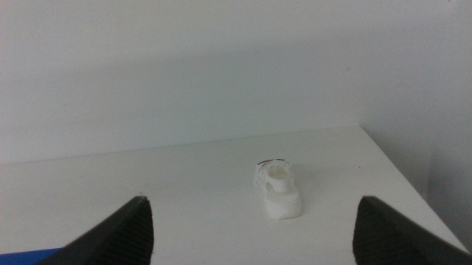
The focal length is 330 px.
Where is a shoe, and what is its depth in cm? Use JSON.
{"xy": [278, 192], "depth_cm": 41.8}
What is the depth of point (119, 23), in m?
0.569
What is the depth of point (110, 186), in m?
0.552
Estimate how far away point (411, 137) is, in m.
0.668
